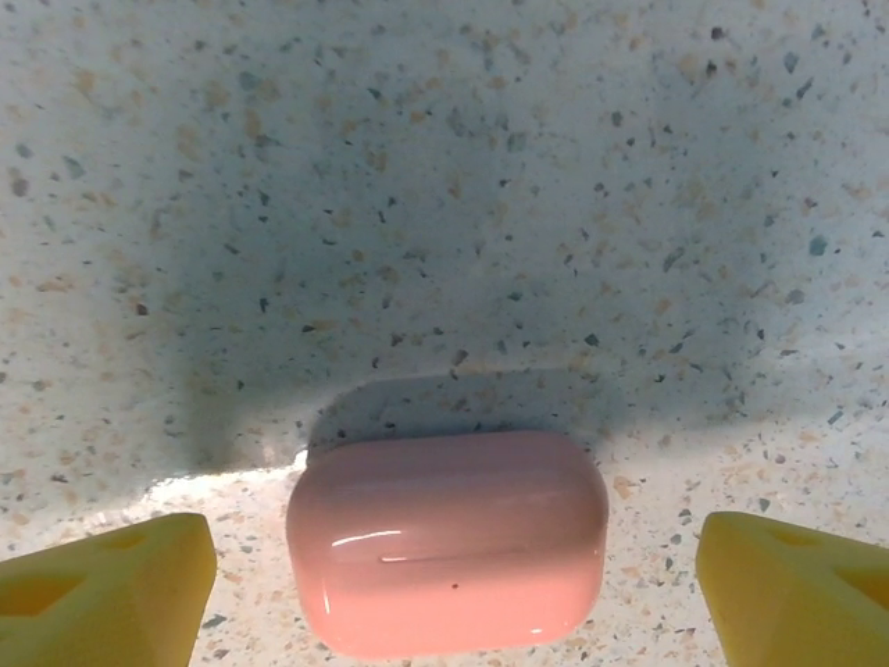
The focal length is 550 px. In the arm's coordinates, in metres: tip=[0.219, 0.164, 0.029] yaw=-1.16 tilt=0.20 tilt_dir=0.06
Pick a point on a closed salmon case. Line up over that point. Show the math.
Closed salmon case: pixel (447, 539)
Going straight down, the gripper lands at: (452, 527)
Offset right in the image ~ 0.000 m
Offset up in the image ~ -0.002 m
Image right, in the arm's axes = (cos(yaw), sin(yaw)) = (cos(-1.16), sin(-1.16)) = (0.399, -0.917)
Image up, in the arm's axes = (-sin(yaw), cos(yaw)) = (0.917, 0.399)
Move = offset right * image right + offset up * image up = 0.000 * (0.399, -0.917) + (-0.002) * (0.917, 0.399) = (-0.002, -0.001) m
New position = tip + move = (0.219, 0.164) + (-0.002, -0.001) = (0.217, 0.163) m
Distance to move = sqrt((-0.002)**2 + (-0.001)**2) = 0.002 m
Lined up to begin with (within 0.02 m)? 0.002 < 0.02, so yes
